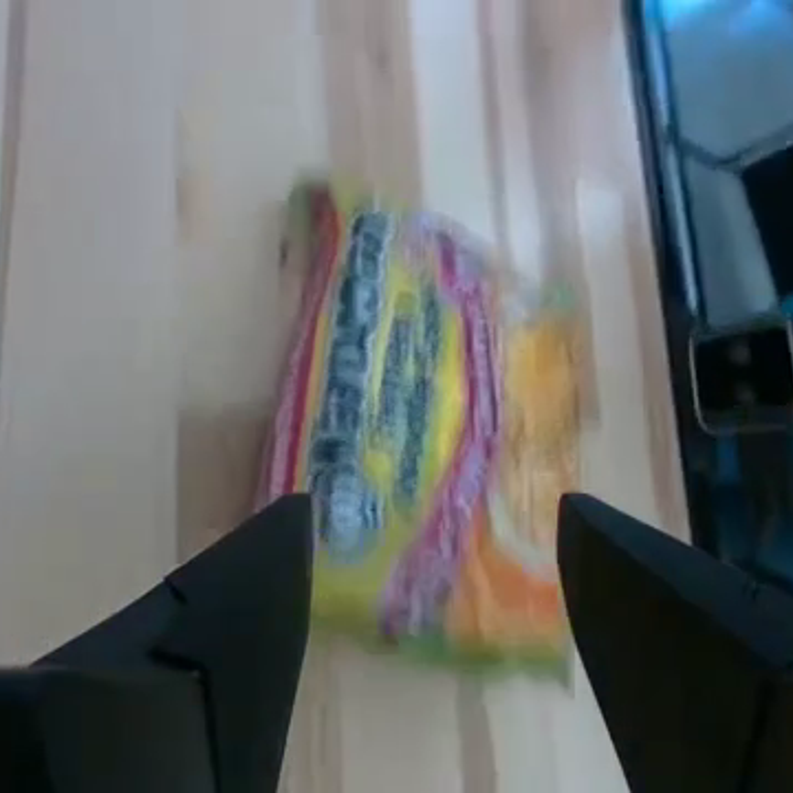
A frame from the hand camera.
distance from fingertips to the pink-edged packet near 419,472 in millimetres? Leave out the unit.
83
